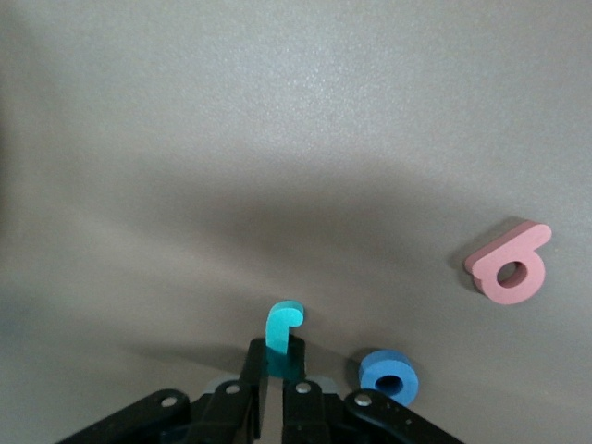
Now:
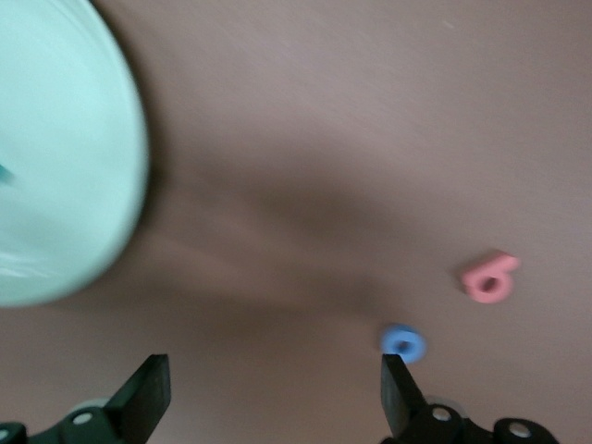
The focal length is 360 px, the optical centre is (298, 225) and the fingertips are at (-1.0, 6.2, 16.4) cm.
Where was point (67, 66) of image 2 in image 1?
out of view
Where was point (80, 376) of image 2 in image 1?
out of view
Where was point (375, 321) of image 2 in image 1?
[346, 347]
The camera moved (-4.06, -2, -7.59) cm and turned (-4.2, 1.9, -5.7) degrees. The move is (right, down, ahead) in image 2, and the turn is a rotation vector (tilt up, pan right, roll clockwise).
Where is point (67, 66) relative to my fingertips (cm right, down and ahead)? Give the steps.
In image 1: out of view, so can't triangulate
Depth ≈ 18.8 cm
Right of the camera ≈ -12.3 cm
Down from the camera ≈ -8.5 cm
From the fingertips = (right, down, depth) − fingertips = (-12.3, -8.5, 18.8) − (-1.0, 6.2, 16.4) = (-11.3, -14.7, 2.4) cm
If I closed now, would that point be between the fingertips? no
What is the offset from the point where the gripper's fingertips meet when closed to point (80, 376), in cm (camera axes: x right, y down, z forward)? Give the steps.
In image 1: out of view, so can't triangulate
Depth ≈ 25.6 cm
Right of the camera ≈ -15.7 cm
Down from the camera ≈ 10.8 cm
From the fingertips = (right, down, depth) − fingertips = (-15.7, 10.8, 25.6) − (-1.0, 6.2, 16.4) = (-14.7, 4.6, 9.2) cm
If I closed now, would that point be between the fingertips? no
